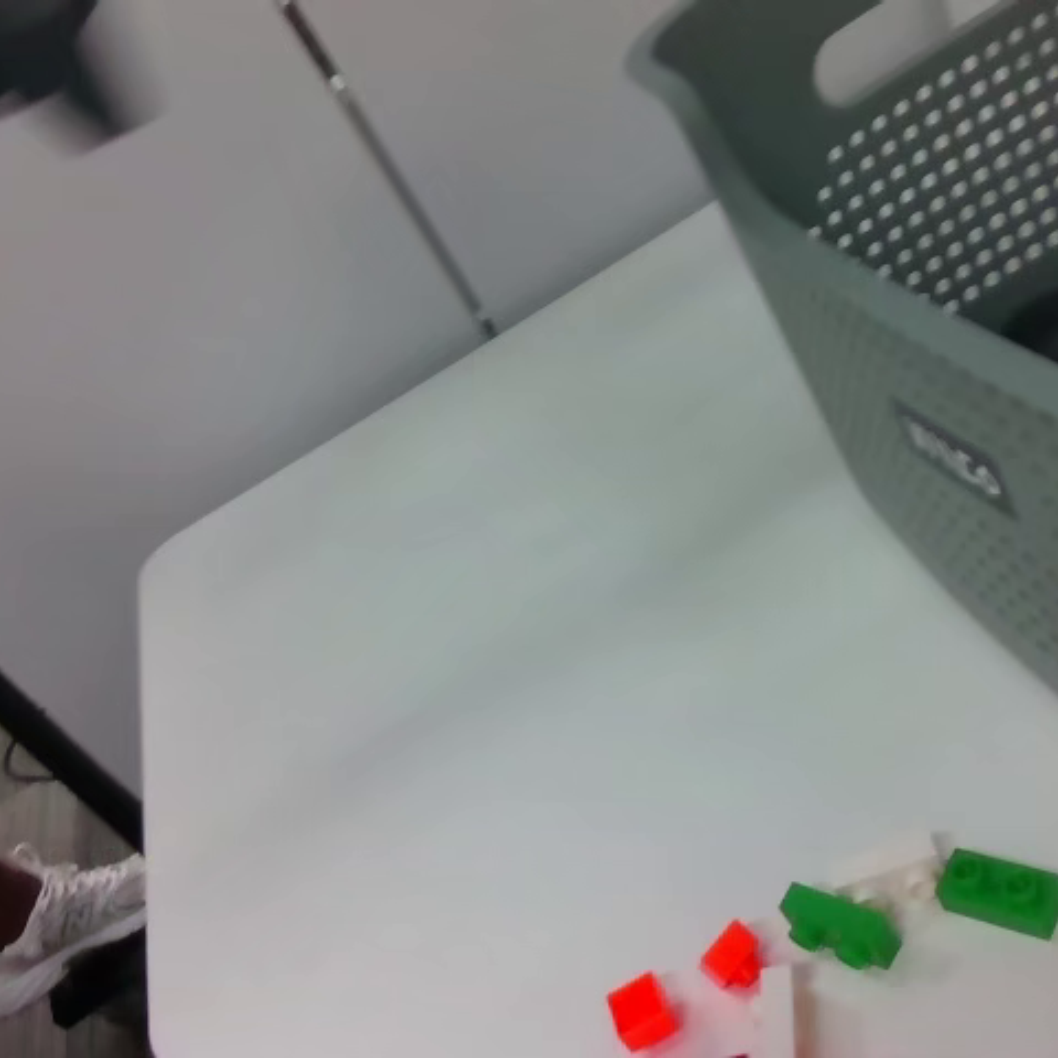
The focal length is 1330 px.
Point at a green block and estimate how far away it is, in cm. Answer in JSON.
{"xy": [1006, 893], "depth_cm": 36.0}
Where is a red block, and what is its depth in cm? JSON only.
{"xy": [732, 964], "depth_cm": 38.1}
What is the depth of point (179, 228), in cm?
73.7
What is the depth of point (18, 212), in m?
0.71
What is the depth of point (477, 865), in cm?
47.4
